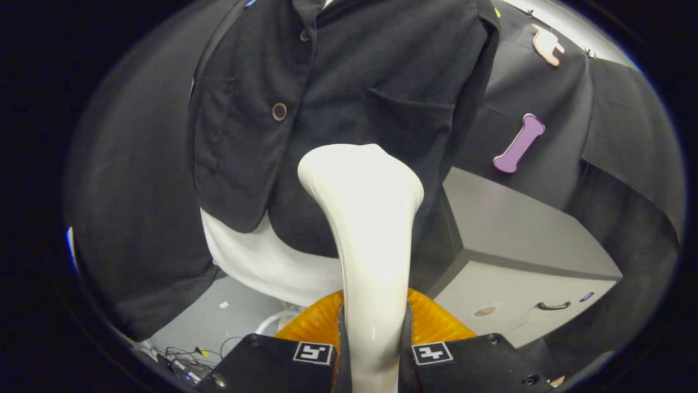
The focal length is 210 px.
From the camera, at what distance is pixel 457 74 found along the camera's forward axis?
0.570ft

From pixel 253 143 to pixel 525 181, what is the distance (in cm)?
98.4

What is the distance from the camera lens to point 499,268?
0.170m

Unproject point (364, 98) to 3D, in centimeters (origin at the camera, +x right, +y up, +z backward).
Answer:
(1.3, 11.9, -20.0)

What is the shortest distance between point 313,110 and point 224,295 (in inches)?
51.65

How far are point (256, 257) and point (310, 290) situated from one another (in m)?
0.104

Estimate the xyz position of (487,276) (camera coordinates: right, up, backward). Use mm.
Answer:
(149, -101, -177)

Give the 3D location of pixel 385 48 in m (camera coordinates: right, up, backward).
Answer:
(0.030, 0.181, -0.165)

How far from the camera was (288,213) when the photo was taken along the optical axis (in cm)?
24.8

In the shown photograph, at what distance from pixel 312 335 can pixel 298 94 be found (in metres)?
0.243

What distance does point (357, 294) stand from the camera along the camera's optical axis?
0.345 feet

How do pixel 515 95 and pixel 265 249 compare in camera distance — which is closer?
pixel 265 249

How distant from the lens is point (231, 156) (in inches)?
9.58

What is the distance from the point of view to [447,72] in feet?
0.566

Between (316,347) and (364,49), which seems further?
(364,49)

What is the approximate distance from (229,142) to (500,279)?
0.387 meters

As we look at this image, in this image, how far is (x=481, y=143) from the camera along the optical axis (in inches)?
25.93

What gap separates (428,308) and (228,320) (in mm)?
1224

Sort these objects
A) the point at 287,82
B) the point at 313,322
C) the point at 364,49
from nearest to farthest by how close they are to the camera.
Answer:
1. the point at 313,322
2. the point at 364,49
3. the point at 287,82

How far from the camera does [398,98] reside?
189 millimetres

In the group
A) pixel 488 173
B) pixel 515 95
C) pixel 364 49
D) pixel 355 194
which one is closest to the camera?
pixel 355 194

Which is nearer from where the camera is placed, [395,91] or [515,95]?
[395,91]

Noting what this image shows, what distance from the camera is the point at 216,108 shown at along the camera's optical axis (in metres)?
0.220
